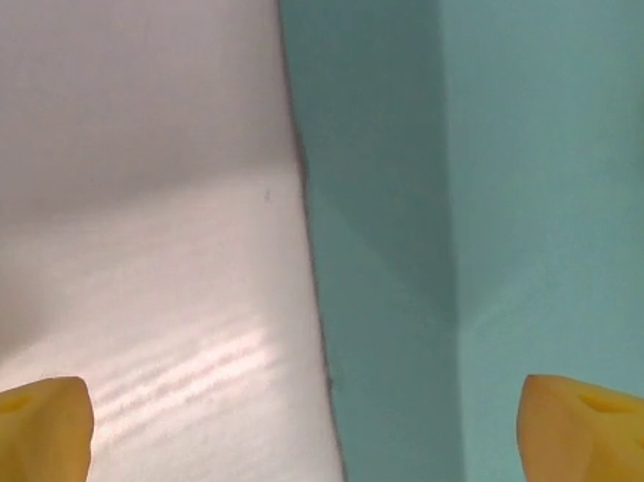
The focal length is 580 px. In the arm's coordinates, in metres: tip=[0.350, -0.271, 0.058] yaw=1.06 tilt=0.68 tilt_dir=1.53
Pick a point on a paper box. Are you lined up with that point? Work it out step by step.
Paper box: pixel (508, 210)
Going straight down, the gripper lands at: (196, 335)
Gap right in the picture ≈ 0.042 m
Gap up in the picture ≈ 0.029 m
Picture right, in the arm's axes = (cos(yaw), sin(yaw)) = (cos(1.06), sin(1.06)) = (0.489, 0.872)
Picture up, in the arm's axes = (-sin(yaw), cos(yaw)) = (-0.872, 0.489)
Move = gap right × picture right + gap up × picture up = 0.042 × (0.489, 0.872) + 0.029 × (-0.872, 0.489) = (-0.005, 0.051) m
Goal = tip + move = (0.350, -0.271) + (-0.005, 0.051) = (0.345, -0.220) m
Length of the move = √((-0.005)² + 0.051²) = 0.051 m
Lined up (within 0.02 m)? 0.051 ≥ 0.02, so no
